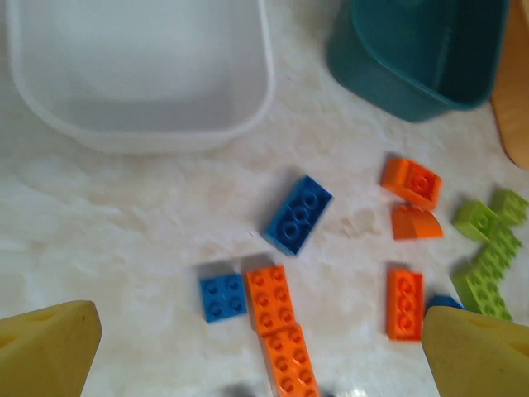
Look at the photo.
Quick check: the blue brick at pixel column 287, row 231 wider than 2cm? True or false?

True

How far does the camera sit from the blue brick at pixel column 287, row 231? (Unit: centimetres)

That's 27.1cm.

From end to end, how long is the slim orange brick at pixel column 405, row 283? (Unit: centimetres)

around 6.4cm

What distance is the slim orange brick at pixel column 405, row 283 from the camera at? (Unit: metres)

I'd say 0.303m.

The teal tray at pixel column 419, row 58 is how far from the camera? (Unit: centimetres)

That's 37.3cm.

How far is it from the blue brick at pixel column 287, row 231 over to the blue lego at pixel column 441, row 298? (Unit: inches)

Estimated: 6.7in.

